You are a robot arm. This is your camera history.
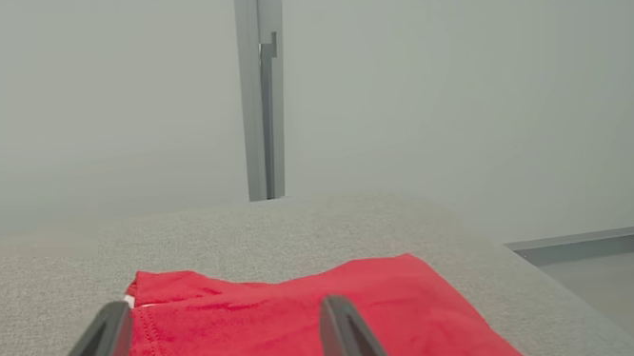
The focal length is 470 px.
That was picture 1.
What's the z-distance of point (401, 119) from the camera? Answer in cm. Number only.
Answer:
87.3
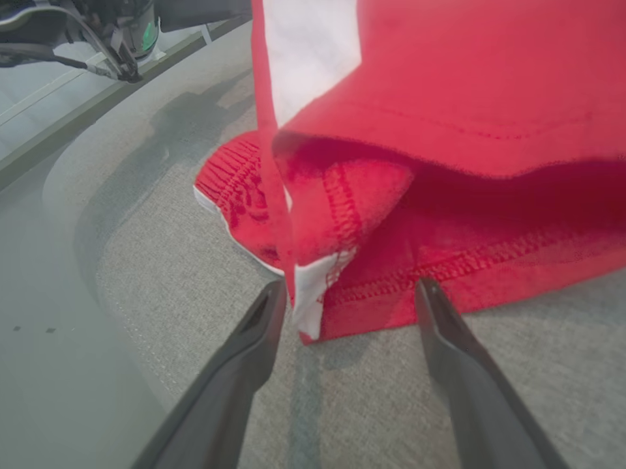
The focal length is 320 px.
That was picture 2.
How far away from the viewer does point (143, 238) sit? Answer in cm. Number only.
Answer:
22.9
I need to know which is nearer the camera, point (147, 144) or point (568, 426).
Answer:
point (568, 426)
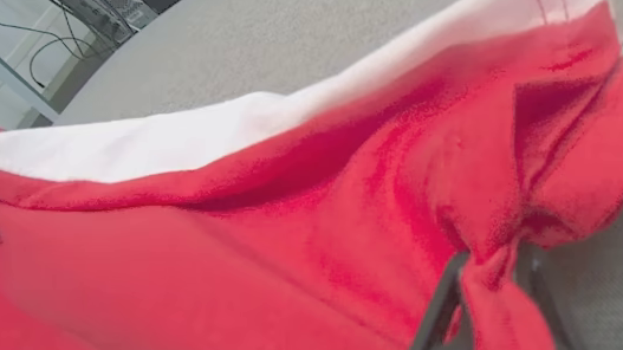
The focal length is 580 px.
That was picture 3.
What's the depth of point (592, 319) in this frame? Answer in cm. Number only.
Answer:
11.1
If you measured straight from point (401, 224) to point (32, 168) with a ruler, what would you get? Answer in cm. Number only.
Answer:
14.9
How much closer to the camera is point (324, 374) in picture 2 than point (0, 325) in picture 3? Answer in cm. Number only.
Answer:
11.0
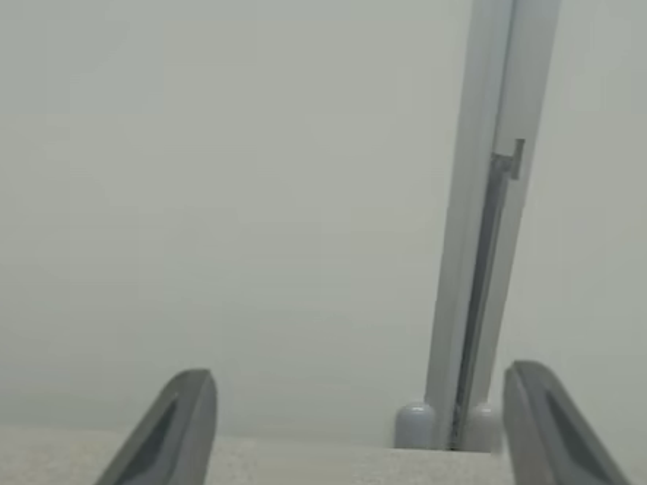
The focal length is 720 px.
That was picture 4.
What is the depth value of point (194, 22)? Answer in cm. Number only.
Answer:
61.4
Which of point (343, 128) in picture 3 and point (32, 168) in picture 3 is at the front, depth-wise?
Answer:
point (343, 128) in picture 3
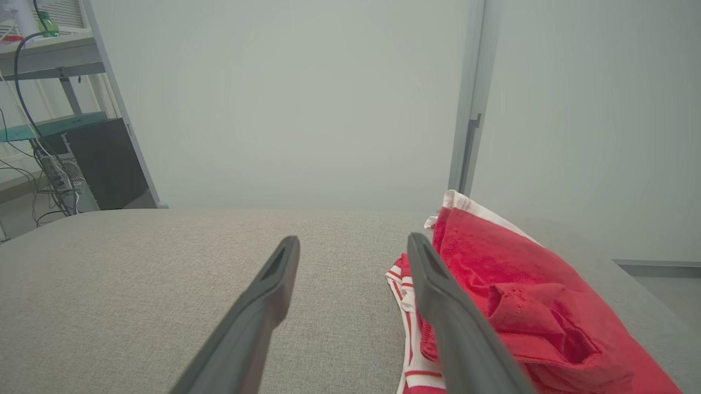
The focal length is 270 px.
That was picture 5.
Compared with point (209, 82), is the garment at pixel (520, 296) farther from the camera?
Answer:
no
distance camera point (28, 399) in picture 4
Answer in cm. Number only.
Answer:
72.7
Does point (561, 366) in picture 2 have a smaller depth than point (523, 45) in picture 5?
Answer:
yes
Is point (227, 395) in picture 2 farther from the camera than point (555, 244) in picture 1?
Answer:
no
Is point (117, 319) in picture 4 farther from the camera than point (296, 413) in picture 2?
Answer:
yes
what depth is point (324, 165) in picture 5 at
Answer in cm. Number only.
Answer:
80.2
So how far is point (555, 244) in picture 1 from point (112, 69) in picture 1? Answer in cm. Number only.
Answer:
93.6
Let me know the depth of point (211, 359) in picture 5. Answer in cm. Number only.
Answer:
5.8
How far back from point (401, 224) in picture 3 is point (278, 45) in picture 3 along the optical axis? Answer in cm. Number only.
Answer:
17.5
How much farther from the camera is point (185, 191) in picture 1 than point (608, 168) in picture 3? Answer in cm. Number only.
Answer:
69.0
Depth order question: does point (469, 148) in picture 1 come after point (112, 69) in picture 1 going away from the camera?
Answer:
yes
